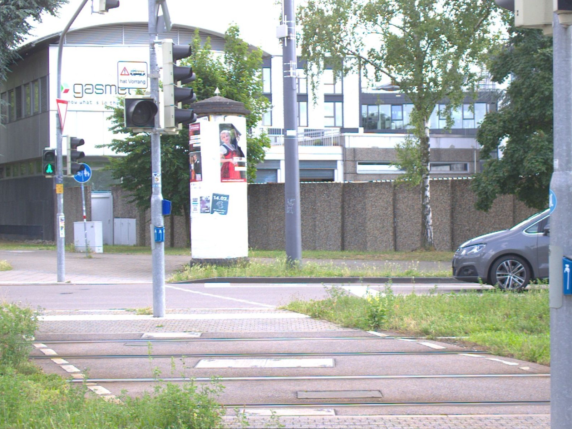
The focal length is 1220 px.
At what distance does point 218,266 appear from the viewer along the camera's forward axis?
1021 inches

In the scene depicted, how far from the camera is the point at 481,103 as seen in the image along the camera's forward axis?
34.5 m

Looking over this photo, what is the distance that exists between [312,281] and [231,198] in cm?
572

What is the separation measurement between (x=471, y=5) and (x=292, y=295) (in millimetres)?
16546

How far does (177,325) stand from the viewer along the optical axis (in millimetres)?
15181

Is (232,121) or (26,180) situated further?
(26,180)

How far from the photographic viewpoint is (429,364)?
11.3 m

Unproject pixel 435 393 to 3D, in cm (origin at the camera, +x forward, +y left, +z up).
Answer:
(954, -116, -138)

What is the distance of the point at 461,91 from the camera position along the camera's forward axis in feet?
114

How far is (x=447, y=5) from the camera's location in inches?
1372

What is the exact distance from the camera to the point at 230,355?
40.2ft

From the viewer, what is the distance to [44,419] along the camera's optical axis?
7660 millimetres

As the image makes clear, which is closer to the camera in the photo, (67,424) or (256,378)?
(67,424)

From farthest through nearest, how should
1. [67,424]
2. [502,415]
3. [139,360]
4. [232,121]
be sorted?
[232,121] > [139,360] > [502,415] > [67,424]

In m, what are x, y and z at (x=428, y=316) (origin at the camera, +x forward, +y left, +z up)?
(15.08, -1.75, -1.24)

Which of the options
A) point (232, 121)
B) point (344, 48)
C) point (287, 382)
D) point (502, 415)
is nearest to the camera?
point (502, 415)

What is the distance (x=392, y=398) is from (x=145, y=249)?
32403mm

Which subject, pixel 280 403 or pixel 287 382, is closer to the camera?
pixel 280 403

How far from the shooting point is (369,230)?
40842 millimetres

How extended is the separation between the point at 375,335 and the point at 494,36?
73.8 feet

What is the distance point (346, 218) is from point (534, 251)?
804 inches

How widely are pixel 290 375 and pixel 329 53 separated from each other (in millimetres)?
23714

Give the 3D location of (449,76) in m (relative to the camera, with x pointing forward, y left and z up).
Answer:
(34.79, -4.63, 3.88)
